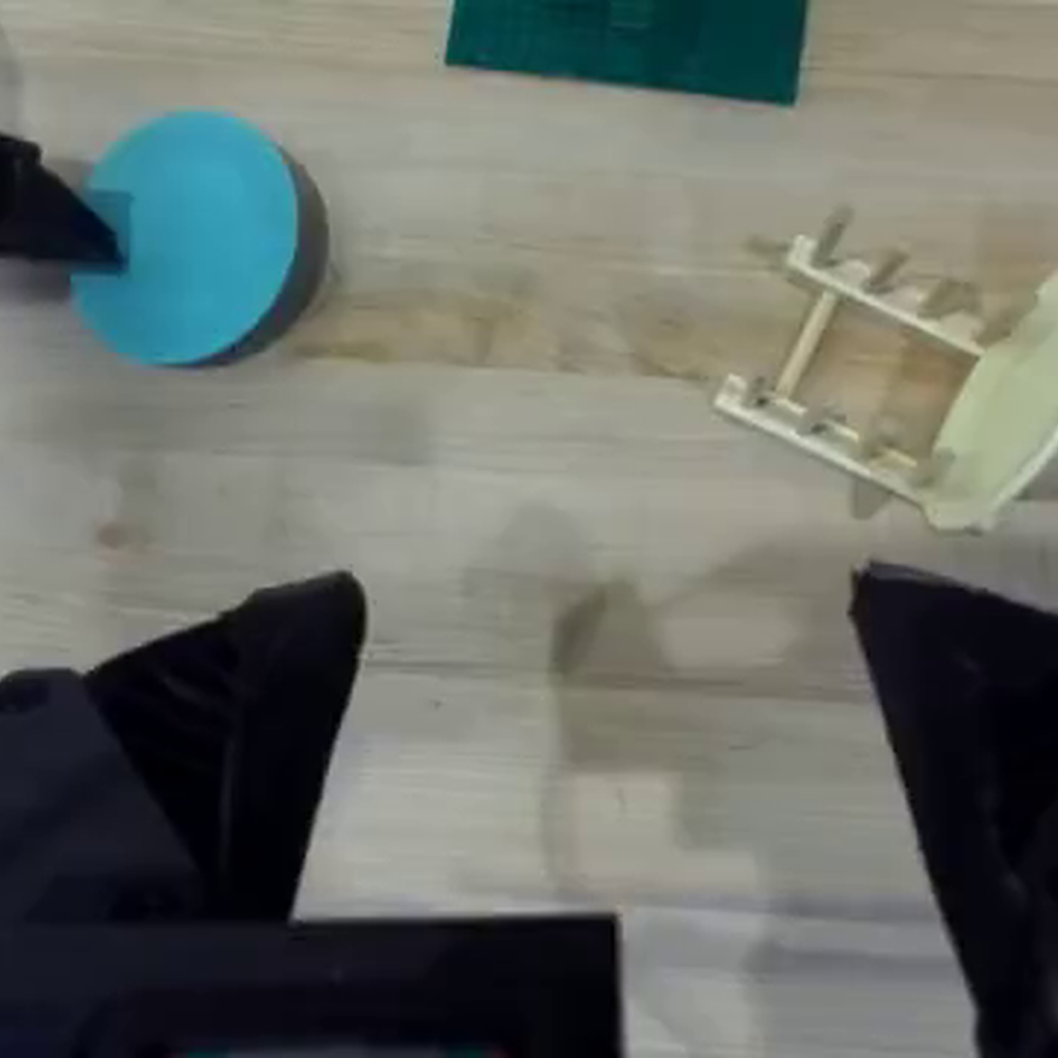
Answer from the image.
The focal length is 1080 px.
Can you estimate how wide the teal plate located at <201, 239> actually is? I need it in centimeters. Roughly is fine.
8 centimeters
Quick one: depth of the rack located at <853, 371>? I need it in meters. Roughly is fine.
0.47 meters
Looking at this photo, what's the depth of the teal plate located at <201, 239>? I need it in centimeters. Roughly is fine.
47 centimeters
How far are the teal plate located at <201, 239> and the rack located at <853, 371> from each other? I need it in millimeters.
289 millimeters
